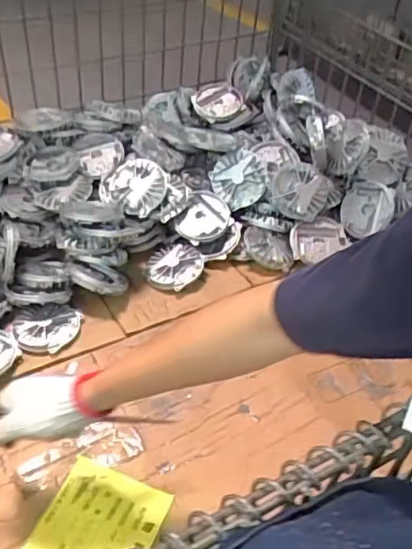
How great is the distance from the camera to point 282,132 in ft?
3.53

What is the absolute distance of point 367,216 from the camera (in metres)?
1.04

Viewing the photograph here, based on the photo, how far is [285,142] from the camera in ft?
3.53

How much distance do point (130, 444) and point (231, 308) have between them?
36.4 centimetres

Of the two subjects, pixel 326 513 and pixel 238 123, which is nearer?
pixel 326 513

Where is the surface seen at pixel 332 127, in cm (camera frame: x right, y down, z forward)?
(25.6, -29.7, 111.4)

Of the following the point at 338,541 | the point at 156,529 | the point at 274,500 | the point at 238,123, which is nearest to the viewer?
the point at 338,541

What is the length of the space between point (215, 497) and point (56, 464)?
220 mm

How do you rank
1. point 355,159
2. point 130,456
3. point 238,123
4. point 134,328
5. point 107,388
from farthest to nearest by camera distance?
point 238,123 → point 355,159 → point 134,328 → point 130,456 → point 107,388

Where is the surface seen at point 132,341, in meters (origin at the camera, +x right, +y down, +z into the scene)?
(-0.120, 0.109, 0.894)

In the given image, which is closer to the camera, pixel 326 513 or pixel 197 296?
pixel 326 513

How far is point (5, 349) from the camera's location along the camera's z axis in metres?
0.85

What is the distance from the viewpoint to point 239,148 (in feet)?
3.44

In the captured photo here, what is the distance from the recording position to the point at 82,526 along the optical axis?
2.233 feet

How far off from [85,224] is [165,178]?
0.18 meters

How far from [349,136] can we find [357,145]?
0.04 m

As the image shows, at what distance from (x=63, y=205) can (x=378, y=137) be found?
602 millimetres

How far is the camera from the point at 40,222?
3.390ft

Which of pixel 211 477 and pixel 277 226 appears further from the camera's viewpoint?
pixel 277 226

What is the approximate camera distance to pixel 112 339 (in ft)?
2.92

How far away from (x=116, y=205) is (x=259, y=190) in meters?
0.27

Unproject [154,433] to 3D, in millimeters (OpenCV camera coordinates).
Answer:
(-73, 227, 785)

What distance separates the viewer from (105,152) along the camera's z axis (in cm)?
111.4
